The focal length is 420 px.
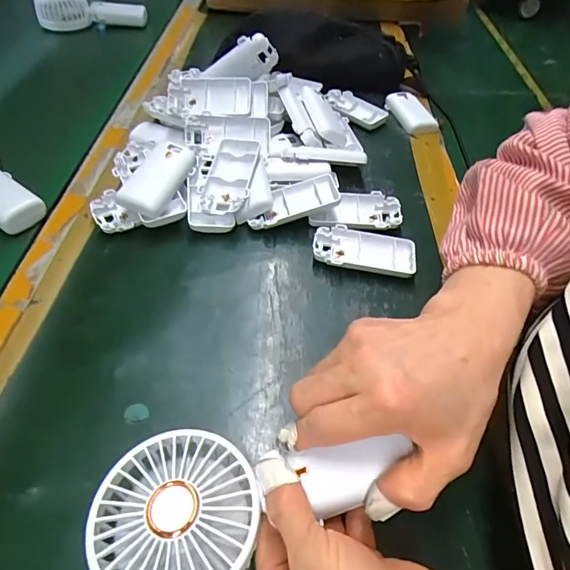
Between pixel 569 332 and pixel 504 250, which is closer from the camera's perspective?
pixel 569 332

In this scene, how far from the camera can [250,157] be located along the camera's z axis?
1.434 ft

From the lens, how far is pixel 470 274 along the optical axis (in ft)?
0.837

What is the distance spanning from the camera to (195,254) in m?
0.400

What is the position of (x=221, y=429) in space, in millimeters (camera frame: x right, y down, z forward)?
(-44, 100, 291)

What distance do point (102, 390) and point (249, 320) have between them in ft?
0.399

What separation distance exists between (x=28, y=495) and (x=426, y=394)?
0.796 feet

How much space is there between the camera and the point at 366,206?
44.9 centimetres

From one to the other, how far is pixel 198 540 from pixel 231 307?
0.184 m

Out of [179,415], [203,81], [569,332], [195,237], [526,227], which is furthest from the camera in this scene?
[203,81]

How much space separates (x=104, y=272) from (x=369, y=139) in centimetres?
36.9

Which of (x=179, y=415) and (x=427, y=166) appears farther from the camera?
(x=427, y=166)

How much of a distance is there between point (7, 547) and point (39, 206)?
29.9cm

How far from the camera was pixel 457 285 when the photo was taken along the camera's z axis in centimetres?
25.3

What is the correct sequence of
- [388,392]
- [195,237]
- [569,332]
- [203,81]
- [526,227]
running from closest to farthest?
[388,392]
[569,332]
[526,227]
[195,237]
[203,81]

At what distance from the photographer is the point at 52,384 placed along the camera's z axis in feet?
0.976

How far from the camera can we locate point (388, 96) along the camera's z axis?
60.3 centimetres

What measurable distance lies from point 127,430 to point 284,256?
0.202m

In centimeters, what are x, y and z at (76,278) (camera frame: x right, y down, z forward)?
(-18.3, -0.6, 36.6)

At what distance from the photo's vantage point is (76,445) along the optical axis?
27.7cm

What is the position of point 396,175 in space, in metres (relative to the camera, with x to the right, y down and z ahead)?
(0.133, -0.131, 0.499)

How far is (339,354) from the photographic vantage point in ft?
0.742

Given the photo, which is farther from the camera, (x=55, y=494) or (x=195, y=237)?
(x=195, y=237)
